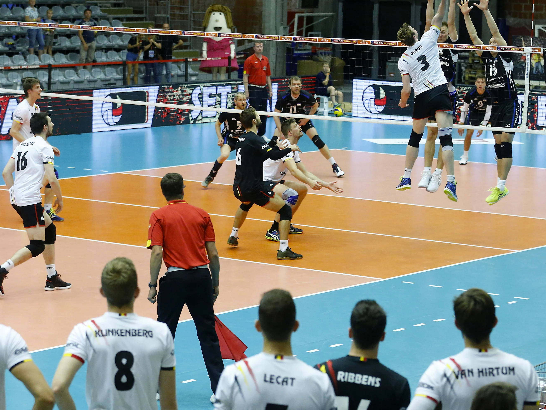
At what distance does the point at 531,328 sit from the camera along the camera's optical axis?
32.9ft

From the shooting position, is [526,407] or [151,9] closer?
[526,407]

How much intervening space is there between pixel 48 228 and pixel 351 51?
2222 cm

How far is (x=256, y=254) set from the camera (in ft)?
43.1

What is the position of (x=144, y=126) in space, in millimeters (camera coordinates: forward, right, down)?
(25902, -3353, -2044)

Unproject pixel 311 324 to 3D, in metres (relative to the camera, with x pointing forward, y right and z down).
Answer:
(10.06, 0.39, 1.21)

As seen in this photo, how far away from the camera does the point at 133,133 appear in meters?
24.9

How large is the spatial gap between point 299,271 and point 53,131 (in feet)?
43.4

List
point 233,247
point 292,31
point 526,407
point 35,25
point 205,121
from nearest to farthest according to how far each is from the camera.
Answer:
1. point 526,407
2. point 233,247
3. point 35,25
4. point 205,121
5. point 292,31

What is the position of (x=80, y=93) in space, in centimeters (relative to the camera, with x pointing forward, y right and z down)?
(2456, -475, -274)

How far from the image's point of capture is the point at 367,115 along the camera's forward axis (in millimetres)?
27250

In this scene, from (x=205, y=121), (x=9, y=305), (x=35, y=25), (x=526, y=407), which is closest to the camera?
(x=526, y=407)

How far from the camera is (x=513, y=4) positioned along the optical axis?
33.2 metres

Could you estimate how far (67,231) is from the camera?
47.1 ft

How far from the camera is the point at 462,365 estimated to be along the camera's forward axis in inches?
187

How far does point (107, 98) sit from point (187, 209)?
1348 cm

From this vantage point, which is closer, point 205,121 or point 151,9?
point 205,121

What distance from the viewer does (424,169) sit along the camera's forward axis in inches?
541

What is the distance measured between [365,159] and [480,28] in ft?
48.2

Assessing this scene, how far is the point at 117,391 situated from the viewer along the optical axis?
5.09 meters

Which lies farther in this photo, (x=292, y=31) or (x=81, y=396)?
(x=292, y=31)

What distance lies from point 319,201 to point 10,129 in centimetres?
525

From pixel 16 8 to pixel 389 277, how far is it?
743 inches
